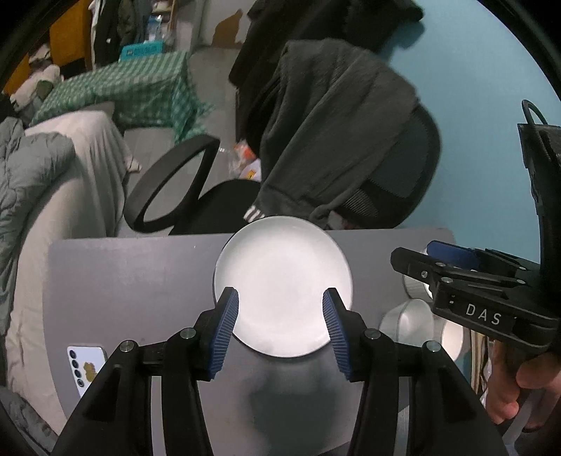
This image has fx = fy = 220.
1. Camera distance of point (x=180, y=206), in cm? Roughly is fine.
roughly 49 cm
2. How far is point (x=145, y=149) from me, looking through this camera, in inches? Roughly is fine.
roughly 39 in
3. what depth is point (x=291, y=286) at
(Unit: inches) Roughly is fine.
roughly 11 in
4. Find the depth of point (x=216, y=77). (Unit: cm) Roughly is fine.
roughly 144 cm
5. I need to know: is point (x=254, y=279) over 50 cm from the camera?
no
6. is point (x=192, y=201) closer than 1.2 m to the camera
yes
